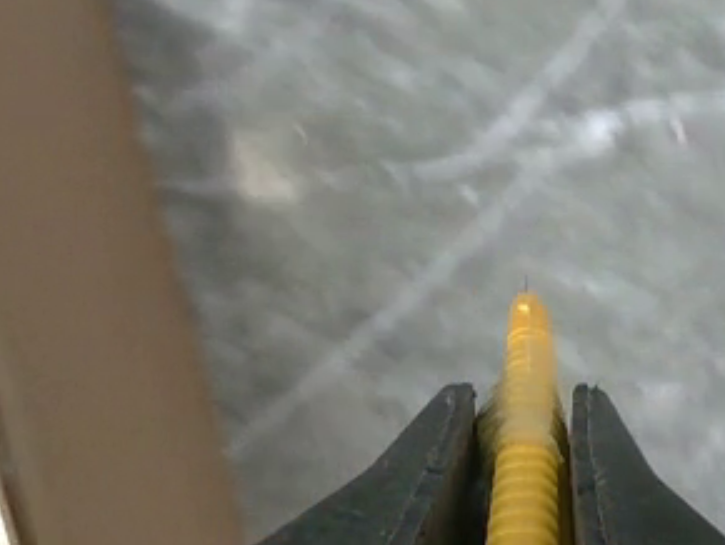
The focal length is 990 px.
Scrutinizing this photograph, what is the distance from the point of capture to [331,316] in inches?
14.56

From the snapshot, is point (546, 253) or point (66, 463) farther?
point (546, 253)

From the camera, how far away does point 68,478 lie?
21.2cm

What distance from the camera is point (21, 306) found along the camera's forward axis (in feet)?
0.699

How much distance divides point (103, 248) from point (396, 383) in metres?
0.125

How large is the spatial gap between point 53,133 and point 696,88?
229 mm

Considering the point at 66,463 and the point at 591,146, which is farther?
the point at 591,146

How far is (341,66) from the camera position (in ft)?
1.225

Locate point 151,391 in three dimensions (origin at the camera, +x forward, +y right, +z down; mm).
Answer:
(293, -58, 34)

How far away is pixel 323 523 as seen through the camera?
0.094 m

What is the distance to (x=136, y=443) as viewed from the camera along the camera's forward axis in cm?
26.5

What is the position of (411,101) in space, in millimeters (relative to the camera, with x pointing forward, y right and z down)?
(371, 19, -64)

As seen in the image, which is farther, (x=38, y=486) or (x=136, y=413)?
(x=136, y=413)

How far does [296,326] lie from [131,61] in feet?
0.369

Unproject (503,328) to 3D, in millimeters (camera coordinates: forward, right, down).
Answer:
(366, 53, 21)

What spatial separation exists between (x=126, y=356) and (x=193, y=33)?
146 mm

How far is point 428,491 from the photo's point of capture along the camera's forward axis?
10.1cm

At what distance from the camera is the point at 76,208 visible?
0.271m

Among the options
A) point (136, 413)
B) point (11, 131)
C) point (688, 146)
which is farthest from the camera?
point (688, 146)

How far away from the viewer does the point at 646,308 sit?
0.363m

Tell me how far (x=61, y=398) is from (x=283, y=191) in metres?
0.165

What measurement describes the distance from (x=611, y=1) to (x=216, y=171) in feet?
0.529

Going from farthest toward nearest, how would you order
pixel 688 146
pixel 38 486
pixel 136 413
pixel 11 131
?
1. pixel 688 146
2. pixel 136 413
3. pixel 11 131
4. pixel 38 486
